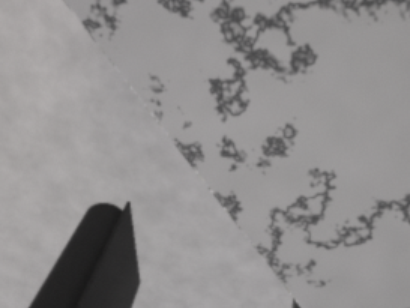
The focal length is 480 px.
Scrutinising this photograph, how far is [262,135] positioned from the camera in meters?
0.21

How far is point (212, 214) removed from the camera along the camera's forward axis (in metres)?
1.17

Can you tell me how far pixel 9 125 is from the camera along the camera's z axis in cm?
117.0

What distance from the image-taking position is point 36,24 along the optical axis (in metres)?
1.02

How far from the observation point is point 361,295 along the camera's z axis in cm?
24.6

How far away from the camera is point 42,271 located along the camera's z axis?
141.1 centimetres

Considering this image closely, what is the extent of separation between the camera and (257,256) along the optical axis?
1.21m

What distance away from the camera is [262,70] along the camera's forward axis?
0.645 ft

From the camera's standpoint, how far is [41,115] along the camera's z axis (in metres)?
1.14
